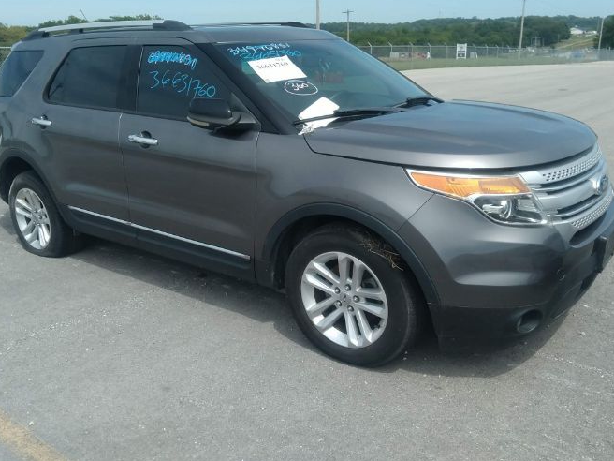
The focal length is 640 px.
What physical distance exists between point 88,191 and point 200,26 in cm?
147

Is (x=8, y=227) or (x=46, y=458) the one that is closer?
(x=46, y=458)

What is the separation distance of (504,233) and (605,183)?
114cm

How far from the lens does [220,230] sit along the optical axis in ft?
13.0

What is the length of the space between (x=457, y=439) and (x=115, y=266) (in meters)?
3.22

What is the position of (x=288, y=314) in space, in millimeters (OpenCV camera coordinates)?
(-121, 553, 4241)

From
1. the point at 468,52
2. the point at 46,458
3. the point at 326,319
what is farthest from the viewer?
the point at 468,52

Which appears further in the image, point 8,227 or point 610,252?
point 8,227

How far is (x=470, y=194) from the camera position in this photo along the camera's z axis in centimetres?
306

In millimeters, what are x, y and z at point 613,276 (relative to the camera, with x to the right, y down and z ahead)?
(2261, 341, 4741)

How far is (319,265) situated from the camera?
139 inches

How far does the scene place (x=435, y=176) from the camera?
310 cm

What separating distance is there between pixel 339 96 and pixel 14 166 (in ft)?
10.2

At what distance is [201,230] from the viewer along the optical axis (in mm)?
4048

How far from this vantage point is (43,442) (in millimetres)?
2969

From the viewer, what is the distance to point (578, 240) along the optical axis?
3.28 metres

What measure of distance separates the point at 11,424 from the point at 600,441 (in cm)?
274

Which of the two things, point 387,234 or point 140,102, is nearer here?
point 387,234

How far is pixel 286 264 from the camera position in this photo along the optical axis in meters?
3.73

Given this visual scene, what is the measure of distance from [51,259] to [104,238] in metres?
0.84

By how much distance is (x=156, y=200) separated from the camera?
4.27 m

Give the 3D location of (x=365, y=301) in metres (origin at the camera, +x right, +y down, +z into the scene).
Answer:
(0.31, 0.38, 3.45)

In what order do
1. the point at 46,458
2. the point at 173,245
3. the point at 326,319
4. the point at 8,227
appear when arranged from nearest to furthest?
1. the point at 46,458
2. the point at 326,319
3. the point at 173,245
4. the point at 8,227
